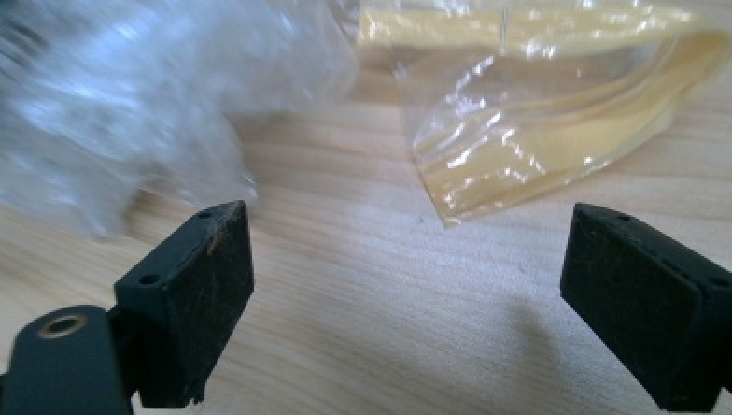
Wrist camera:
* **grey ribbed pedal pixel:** Grey ribbed pedal not visible.
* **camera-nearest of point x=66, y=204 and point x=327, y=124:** point x=66, y=204
